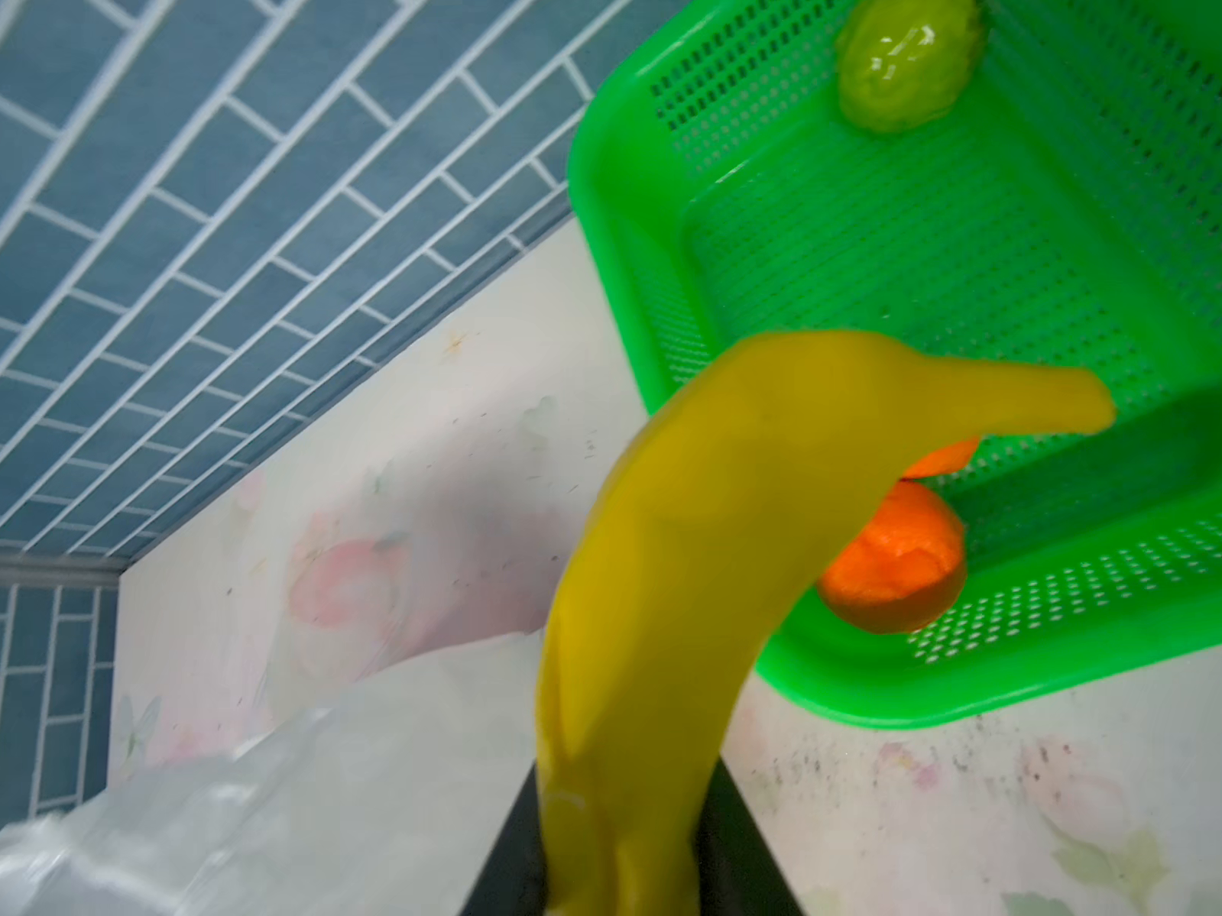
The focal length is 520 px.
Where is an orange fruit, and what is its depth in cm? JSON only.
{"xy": [892, 583], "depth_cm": 23.7}
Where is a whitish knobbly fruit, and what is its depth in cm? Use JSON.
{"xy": [912, 45], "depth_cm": 27.5}
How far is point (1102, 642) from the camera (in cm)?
17.2
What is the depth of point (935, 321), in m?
0.30
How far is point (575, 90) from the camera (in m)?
0.39
